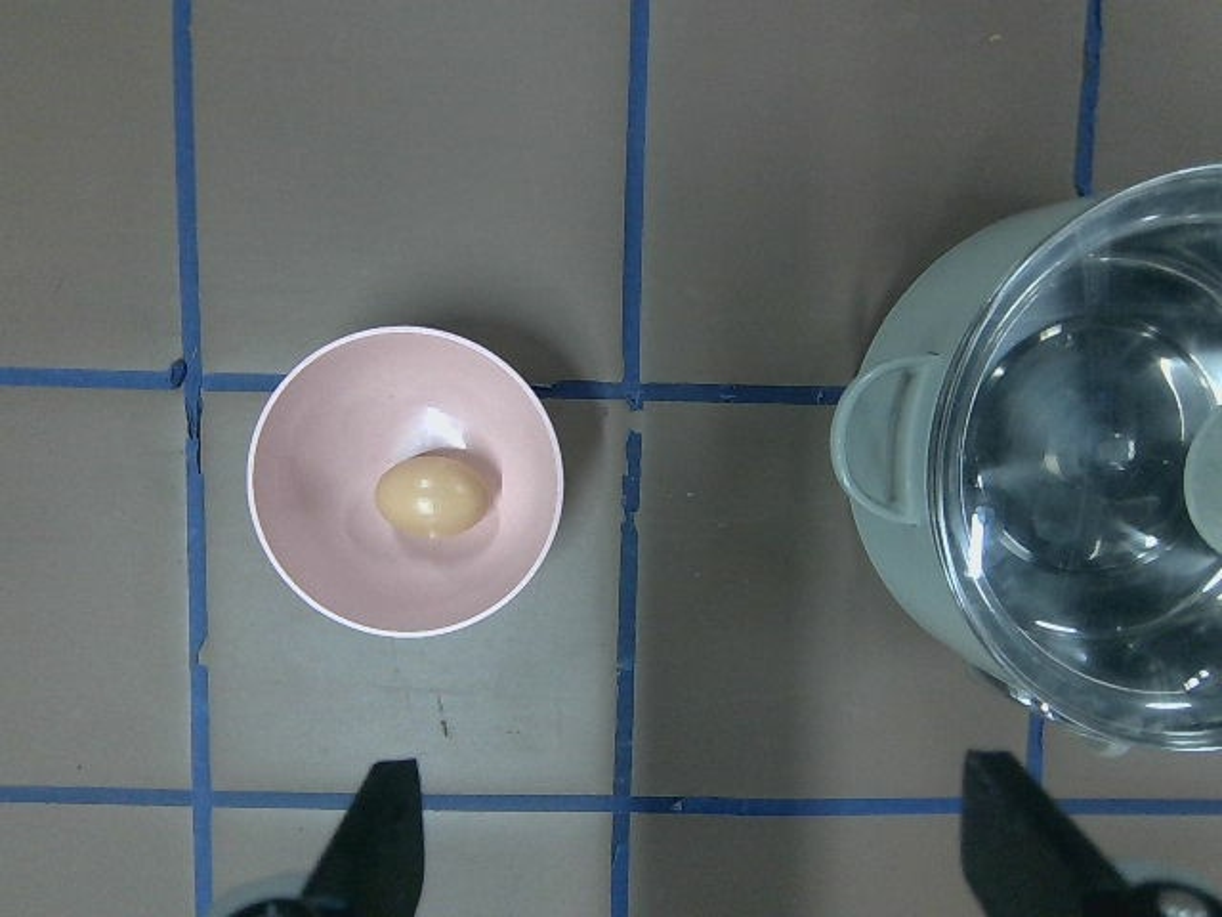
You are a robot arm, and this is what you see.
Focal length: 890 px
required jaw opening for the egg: 58mm.
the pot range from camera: 377mm.
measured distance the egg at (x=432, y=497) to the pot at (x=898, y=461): 225mm.
